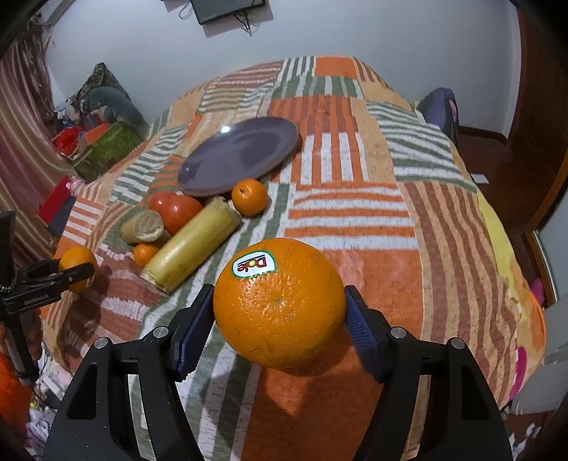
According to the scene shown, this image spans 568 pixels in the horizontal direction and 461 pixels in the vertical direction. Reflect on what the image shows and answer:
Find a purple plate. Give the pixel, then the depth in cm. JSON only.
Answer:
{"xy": [241, 156], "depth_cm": 31.2}

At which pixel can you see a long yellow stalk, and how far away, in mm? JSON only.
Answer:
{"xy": [192, 248], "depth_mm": 188}

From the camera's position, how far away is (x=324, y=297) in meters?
0.091

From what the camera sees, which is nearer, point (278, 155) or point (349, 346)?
point (349, 346)

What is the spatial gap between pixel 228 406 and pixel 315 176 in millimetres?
236

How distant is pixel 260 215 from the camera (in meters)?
0.223

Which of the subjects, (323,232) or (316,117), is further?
(316,117)

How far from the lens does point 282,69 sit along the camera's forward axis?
0.505m

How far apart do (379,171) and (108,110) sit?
5.745ft

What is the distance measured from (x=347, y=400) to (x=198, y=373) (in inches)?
3.98

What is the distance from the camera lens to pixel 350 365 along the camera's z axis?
121 millimetres

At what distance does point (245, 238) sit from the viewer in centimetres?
20.2

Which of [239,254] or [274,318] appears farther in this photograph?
[239,254]

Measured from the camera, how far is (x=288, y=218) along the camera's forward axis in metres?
0.205

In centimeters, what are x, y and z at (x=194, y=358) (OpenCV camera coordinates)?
(-3.3, 4.9, 7.3)

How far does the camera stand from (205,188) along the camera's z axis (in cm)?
26.8

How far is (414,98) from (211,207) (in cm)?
155.9

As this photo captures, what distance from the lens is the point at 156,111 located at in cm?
126.1

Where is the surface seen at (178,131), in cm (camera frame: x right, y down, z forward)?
(-26.0, -27.4, 49.0)
